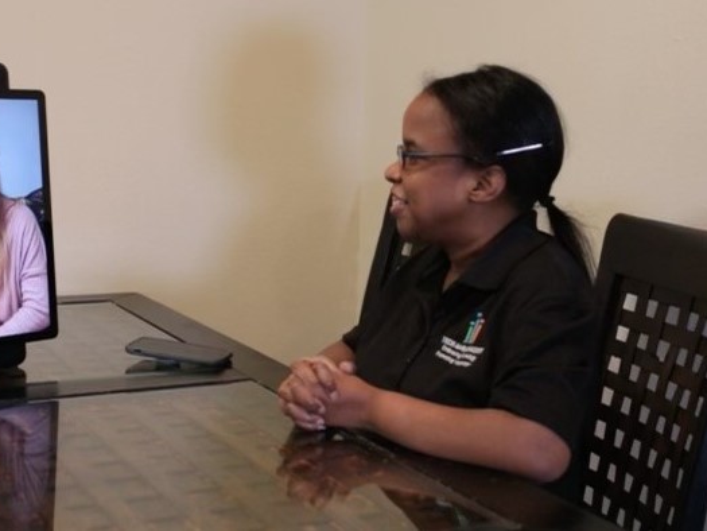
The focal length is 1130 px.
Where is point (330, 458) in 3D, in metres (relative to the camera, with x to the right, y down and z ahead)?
(-0.02, 0.19, 1.12)

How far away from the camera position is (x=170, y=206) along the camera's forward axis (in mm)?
2272

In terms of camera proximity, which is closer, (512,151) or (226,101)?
(512,151)

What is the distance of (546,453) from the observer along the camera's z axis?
1.14 m

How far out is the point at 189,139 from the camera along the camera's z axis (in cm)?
226

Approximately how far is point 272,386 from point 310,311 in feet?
3.52

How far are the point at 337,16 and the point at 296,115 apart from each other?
8.9 inches

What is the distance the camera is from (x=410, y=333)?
1.41 metres

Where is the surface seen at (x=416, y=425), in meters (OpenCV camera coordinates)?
(0.06, 0.16, 1.15)

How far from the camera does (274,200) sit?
237 cm

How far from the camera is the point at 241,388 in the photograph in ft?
4.54

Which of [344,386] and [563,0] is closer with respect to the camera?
[344,386]

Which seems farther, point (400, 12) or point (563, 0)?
point (400, 12)

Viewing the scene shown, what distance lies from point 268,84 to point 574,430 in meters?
1.33

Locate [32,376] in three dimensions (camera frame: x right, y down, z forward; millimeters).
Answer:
(-408, 141, 1427)

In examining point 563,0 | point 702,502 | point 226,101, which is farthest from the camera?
point 226,101

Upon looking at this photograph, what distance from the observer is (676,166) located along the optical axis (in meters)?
1.61

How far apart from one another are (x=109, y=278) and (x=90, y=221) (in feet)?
0.40

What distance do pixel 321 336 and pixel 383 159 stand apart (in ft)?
1.37

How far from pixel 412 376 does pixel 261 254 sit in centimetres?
109

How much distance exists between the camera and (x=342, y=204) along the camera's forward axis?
2.46 m

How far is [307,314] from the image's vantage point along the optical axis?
247 cm

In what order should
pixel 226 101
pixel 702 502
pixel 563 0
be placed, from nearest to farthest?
pixel 702 502, pixel 563 0, pixel 226 101
